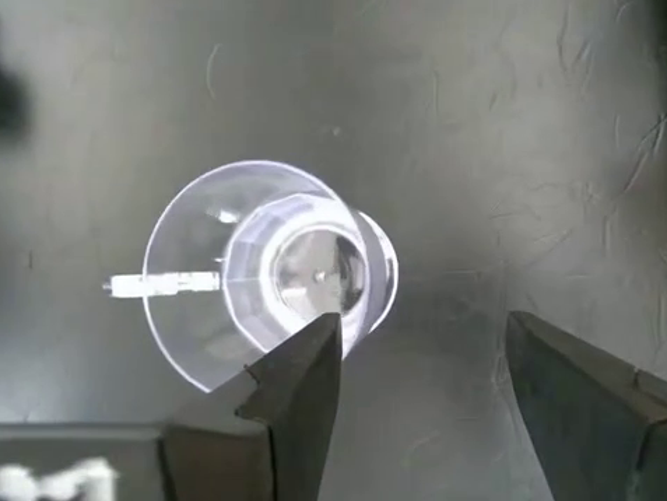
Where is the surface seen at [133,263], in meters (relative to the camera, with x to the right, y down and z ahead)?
(-0.102, 0.007, 0.244)

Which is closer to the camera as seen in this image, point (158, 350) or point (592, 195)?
point (592, 195)

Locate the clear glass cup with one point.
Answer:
[263, 294]

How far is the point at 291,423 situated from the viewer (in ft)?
0.219

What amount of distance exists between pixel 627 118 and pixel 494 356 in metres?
0.117

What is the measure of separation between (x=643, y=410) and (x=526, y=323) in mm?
36

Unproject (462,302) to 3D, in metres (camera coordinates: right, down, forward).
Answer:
(0.058, 0.023, 0.197)

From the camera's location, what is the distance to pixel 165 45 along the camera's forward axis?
24.4 cm

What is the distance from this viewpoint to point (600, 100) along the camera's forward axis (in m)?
0.184

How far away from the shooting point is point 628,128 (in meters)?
0.180

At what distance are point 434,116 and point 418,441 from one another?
0.482 feet

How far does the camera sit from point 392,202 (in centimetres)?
20.8

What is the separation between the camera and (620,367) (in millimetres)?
70

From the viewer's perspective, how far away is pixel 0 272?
26.6 cm

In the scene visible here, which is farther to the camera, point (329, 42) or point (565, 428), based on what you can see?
point (329, 42)

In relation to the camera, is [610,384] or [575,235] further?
[575,235]

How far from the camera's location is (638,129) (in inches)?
7.06

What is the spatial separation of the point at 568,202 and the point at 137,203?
21.0 centimetres
